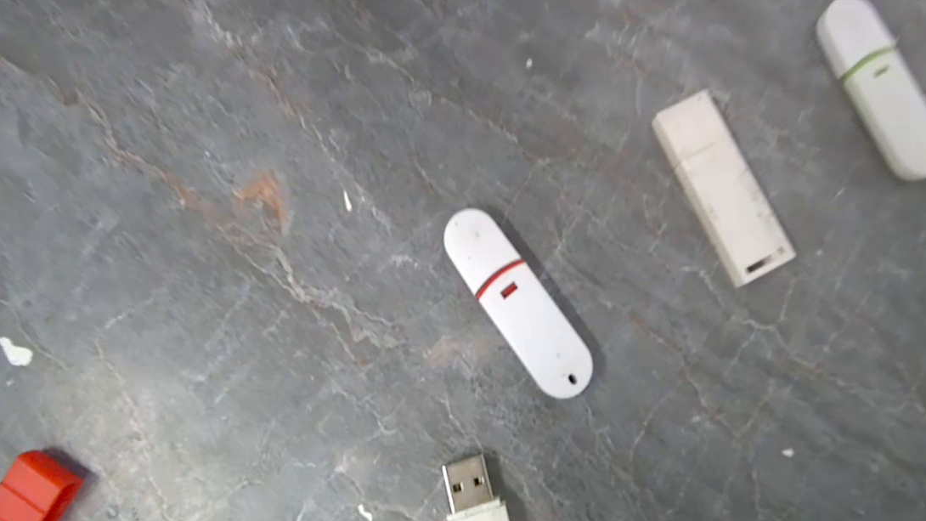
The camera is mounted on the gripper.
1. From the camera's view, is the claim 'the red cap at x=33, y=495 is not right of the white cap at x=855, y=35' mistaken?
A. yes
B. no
B
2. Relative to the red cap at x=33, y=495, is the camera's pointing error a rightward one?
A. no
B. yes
B
